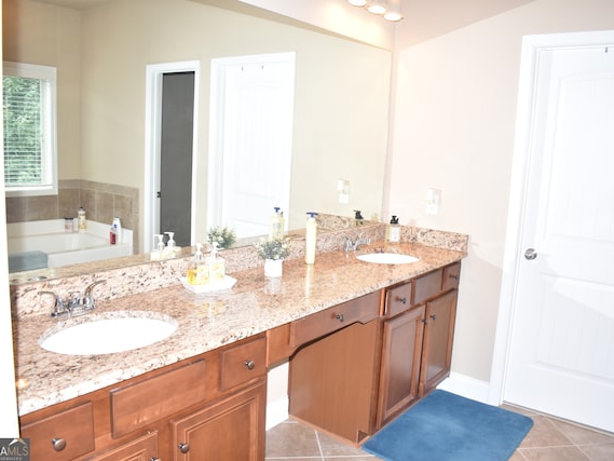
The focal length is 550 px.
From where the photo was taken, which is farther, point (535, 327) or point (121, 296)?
point (535, 327)

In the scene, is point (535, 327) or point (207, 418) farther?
point (535, 327)

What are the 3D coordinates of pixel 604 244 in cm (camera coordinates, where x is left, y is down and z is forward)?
(-158, 7, 294)

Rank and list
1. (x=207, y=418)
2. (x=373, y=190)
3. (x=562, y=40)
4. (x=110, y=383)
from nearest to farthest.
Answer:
(x=110, y=383), (x=207, y=418), (x=562, y=40), (x=373, y=190)

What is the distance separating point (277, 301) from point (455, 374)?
5.86 feet

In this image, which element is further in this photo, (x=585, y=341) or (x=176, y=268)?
(x=585, y=341)

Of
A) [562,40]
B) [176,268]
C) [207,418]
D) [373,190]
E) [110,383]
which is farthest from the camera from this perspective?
[373,190]

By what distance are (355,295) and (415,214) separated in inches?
51.5

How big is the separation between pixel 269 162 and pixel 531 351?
74.3 inches

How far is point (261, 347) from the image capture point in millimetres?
1874

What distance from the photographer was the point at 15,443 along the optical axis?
3.90ft

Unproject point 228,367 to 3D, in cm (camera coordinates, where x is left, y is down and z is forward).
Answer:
(25, 43, 174)

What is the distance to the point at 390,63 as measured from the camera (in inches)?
135

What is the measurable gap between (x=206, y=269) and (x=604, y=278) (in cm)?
213

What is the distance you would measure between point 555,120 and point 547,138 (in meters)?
0.10

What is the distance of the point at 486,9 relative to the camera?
309 centimetres

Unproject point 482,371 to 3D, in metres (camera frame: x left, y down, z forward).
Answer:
(-1.05, 0.85, 3.32)

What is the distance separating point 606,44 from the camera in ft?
9.18

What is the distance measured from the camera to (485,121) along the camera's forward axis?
124 inches

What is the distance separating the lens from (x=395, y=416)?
2.87m

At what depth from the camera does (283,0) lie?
251 cm

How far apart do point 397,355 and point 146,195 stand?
4.83ft

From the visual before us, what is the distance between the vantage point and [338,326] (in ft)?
7.47
